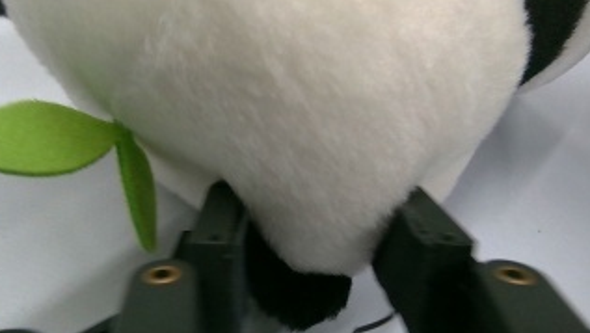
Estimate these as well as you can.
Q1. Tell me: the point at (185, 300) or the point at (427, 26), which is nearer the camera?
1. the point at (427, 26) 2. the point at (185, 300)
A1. 2

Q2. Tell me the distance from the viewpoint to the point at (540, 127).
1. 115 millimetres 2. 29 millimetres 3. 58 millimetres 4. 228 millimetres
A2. 4

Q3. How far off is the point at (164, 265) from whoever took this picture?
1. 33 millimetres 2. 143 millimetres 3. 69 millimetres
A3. 3

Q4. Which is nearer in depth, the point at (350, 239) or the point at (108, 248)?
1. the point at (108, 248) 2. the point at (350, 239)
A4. 2

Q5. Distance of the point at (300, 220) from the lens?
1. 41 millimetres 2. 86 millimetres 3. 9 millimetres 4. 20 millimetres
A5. 2

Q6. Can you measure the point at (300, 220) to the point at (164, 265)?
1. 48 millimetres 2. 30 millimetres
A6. 2

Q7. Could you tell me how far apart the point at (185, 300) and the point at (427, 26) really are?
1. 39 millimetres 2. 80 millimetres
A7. 2

